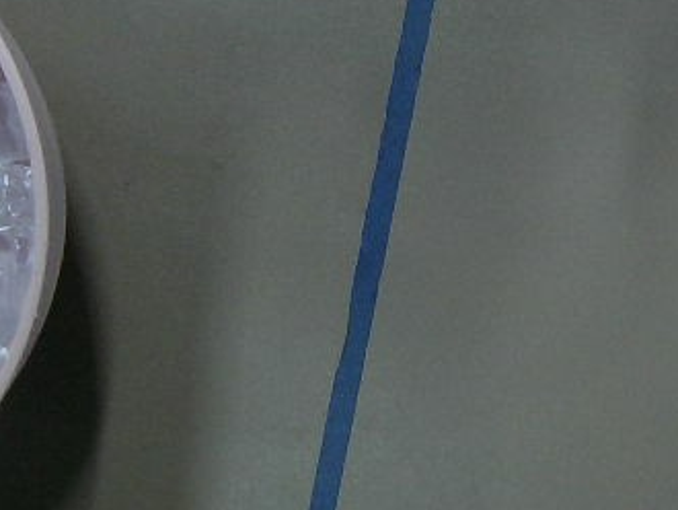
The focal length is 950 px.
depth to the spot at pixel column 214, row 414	36.8 cm.
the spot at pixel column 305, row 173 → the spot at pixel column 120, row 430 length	12.0 cm.
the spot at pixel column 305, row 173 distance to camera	35.7 cm.
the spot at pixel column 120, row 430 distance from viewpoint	37.0 cm.
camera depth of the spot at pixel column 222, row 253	36.2 cm.
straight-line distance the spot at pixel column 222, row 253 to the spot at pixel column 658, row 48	18.0 cm.
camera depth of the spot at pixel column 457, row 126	35.2 cm.
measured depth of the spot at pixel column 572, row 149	35.1 cm.
